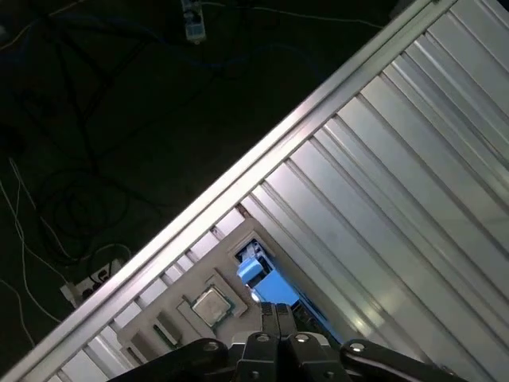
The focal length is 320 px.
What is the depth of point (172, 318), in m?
0.35
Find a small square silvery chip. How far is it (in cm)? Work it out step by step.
Position in the image: (211, 305)
Opposite edges: (200, 295), (223, 318)
Apparent size = √((223 − 200)² + (318 − 295)²) = 33 px
True size ≈ 3.5 cm
Depth = focal length × true size / apparent size = 320 × 3.5 / 33 = 33.9 cm
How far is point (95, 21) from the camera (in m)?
1.10
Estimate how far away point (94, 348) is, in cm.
35.7
